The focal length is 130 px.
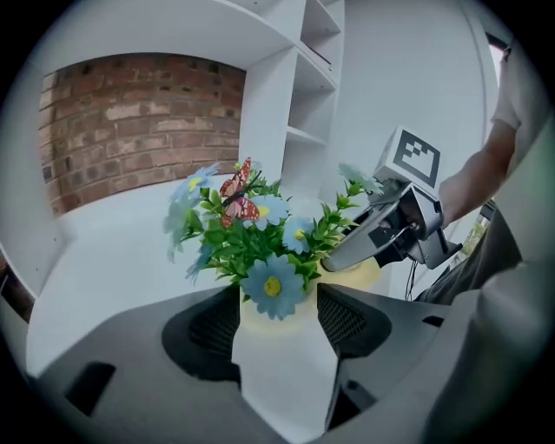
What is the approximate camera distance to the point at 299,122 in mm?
540

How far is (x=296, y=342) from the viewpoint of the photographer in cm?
12.5

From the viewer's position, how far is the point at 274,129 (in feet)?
1.091

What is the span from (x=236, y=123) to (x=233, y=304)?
0.650 metres

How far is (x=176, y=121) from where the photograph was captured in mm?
323

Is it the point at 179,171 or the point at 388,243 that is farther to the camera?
the point at 179,171

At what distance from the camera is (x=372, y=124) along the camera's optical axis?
0.350m

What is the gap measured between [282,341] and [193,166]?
1.946ft

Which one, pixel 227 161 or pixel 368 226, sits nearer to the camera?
pixel 368 226

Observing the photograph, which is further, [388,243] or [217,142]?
[217,142]

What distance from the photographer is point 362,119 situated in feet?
1.198

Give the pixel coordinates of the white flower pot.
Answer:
(283, 369)

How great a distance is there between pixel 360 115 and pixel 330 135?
14.5cm

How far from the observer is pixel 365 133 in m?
0.379

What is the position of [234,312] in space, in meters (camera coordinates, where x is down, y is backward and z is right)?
(0.062, -0.078, -0.030)

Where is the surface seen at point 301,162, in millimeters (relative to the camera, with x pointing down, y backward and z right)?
(-295, -604, 119)

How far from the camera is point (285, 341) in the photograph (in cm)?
12.6

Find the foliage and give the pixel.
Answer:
(247,248)

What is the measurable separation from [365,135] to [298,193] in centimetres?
37.6
